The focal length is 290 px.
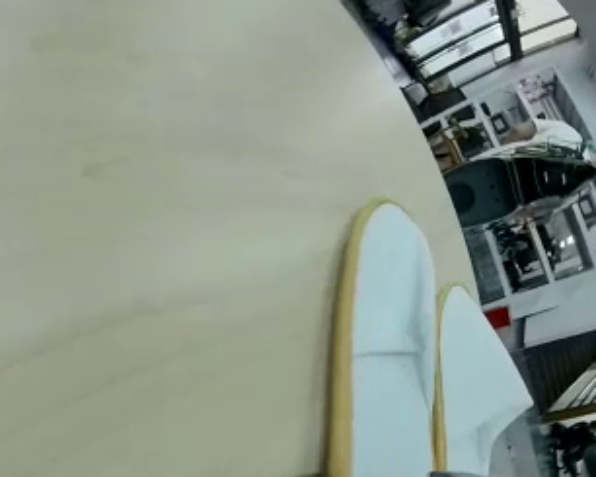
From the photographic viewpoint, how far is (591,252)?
5.976 ft

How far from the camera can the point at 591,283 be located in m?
1.882

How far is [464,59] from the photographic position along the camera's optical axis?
633.7cm

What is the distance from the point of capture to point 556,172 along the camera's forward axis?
115.8 centimetres

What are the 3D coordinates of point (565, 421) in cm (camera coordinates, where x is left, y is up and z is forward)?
(-462.4, -298.9, 310.2)

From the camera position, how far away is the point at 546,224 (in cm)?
220.2

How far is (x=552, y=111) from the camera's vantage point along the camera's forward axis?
2.336 meters

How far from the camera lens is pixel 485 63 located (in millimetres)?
6533

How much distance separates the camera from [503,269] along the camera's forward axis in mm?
2319

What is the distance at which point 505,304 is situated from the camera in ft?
7.277
